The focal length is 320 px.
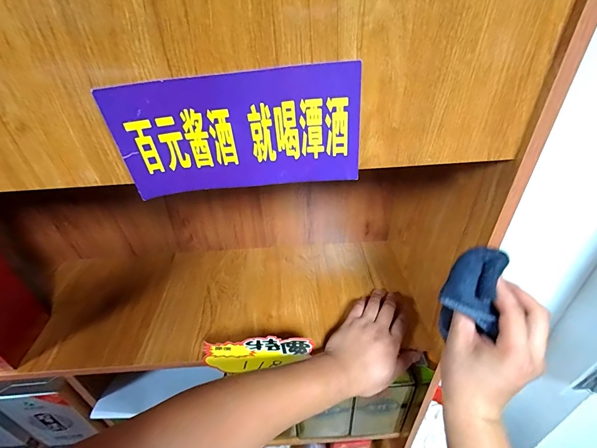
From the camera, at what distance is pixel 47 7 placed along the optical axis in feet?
0.693

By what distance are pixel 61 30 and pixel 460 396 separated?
0.474m

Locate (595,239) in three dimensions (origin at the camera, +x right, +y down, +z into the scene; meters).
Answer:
(0.687, 0.035, 0.735)

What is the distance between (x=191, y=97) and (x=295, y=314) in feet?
1.359

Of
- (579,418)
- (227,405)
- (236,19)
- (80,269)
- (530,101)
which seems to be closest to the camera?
(236,19)

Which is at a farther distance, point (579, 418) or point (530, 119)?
point (579, 418)

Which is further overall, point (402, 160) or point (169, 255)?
point (169, 255)

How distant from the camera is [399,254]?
647 mm

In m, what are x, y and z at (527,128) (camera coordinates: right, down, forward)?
(0.202, -0.084, 0.280)

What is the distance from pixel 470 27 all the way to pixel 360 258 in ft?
1.604

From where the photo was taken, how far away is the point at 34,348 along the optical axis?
1.725 feet

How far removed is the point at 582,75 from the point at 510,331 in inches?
25.97

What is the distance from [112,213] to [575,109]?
39.72 inches

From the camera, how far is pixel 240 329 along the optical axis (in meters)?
0.543

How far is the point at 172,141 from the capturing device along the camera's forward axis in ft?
0.873

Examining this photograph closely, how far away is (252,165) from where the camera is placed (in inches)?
11.29

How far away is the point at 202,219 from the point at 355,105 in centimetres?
47.8

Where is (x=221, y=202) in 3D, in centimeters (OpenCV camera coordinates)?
(-15.5, -4.3, 63.5)

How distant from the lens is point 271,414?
37.2cm

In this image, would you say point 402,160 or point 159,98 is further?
point 402,160

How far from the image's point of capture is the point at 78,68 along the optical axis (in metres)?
0.240

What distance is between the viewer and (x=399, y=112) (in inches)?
10.55

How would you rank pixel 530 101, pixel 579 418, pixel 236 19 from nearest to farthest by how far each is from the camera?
1. pixel 236 19
2. pixel 530 101
3. pixel 579 418
